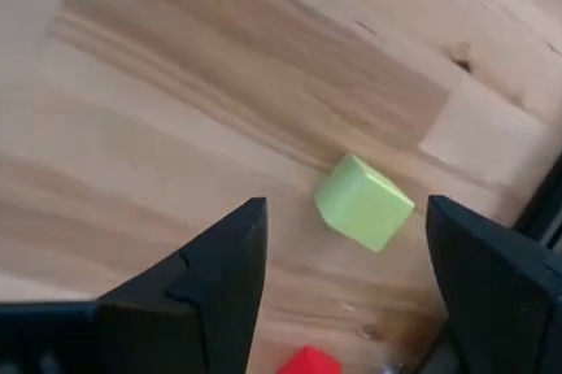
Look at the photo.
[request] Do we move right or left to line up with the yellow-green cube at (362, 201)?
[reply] Right
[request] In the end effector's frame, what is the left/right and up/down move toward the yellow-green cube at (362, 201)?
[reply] Right: 1.3 cm; down: 3.5 cm
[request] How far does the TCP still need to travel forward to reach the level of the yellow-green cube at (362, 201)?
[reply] 7.0 cm
